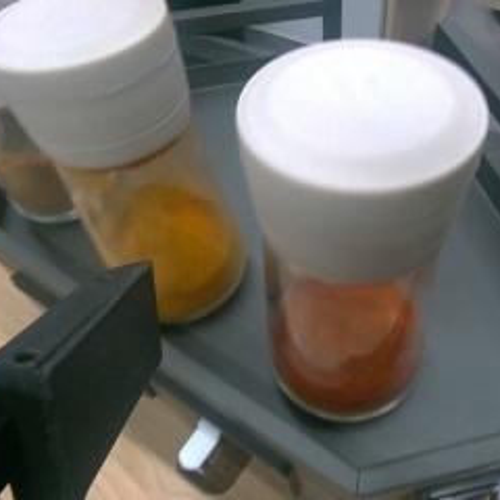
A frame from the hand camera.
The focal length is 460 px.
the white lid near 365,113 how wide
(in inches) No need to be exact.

~2 inches

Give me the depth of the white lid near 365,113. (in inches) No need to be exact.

~4 inches

